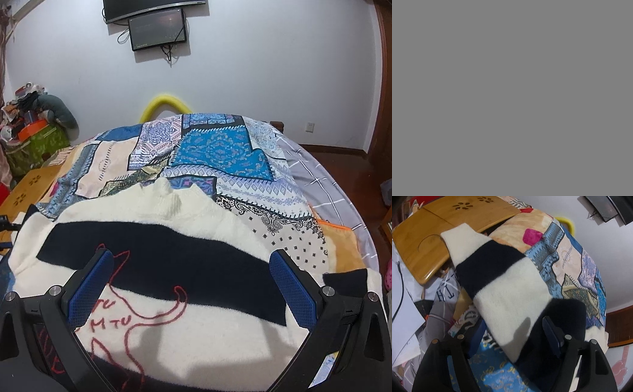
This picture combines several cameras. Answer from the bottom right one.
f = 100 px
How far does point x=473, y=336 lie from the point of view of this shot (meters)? 0.075 meters
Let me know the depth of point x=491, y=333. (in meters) 0.110 meters
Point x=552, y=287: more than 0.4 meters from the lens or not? no
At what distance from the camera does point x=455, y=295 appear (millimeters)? 173 millimeters
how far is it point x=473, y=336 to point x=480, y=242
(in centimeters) 18.5 centimeters
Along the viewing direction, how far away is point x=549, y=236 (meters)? 0.295 meters
